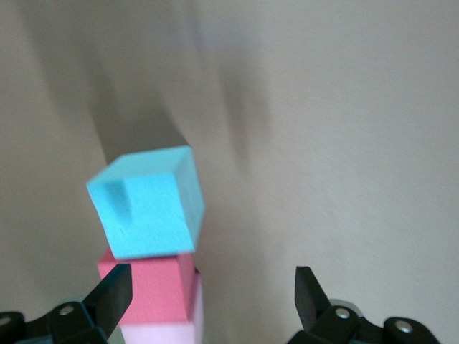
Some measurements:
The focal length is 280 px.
Which direction, left or right, aligns the end effector with the light blue cube at (147,202)? Return JSON. Answer: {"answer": "left"}
For alignment with the light blue cube at (147,202), how much vertical motion in the tool frame does the gripper need? Measure in m. Return JSON. Positive means down. Answer: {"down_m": -0.044}
Along the approach vector, what's the offset from the TCP to the light blue cube at (147,202)? Measure in m. Return JSON. Answer: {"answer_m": 0.012}
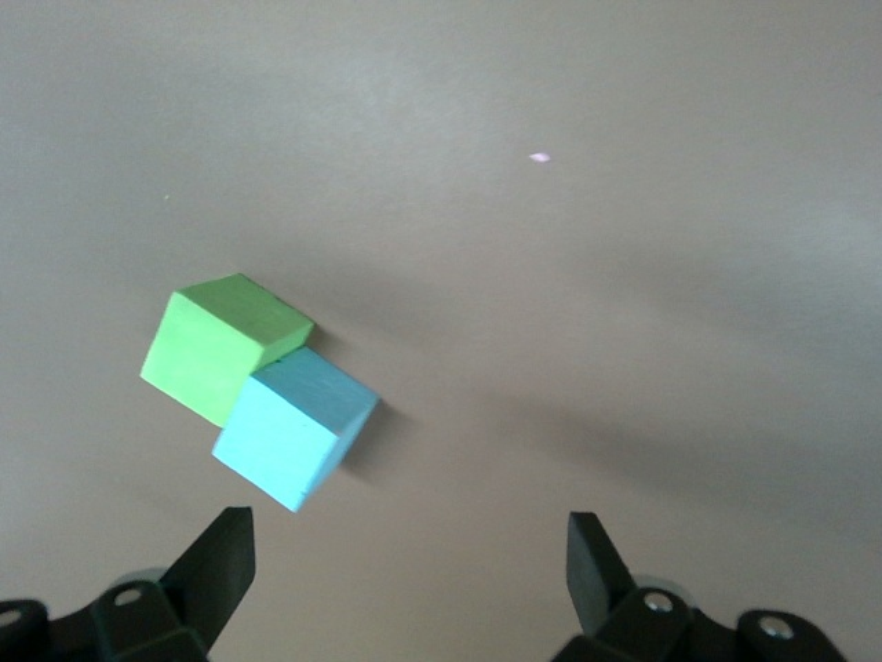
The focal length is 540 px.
Which direction, left or right, aligns the end effector with the loose light blue block at (296,429)? Return JSON. Answer: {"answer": "left"}
For alignment with the green cube at (214,346), how much vertical motion in the tool frame does the gripper need? Measure in m. Return JSON. Positive means down. Answer: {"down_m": -0.046}
Along the approach vector, what's the offset from the TCP to the loose light blue block at (296,429)? Measure in m. Return JSON. Answer: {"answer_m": 0.123}
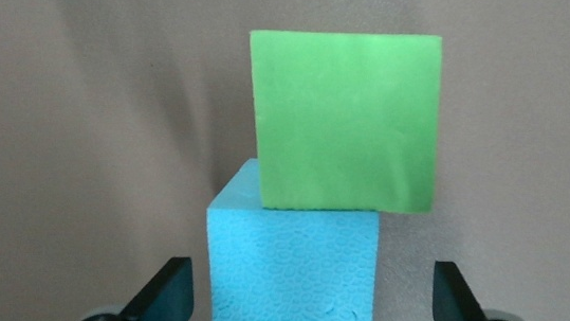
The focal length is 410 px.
Which direction, left or right, aligns the end effector with the green cube at (346,122)? Return JSON. Answer: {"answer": "right"}
For alignment with the loose light blue cube at (294,281), how much vertical motion in the tool frame does the gripper need? Measure in m. Return JSON. Positive means down. Answer: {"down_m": -0.010}
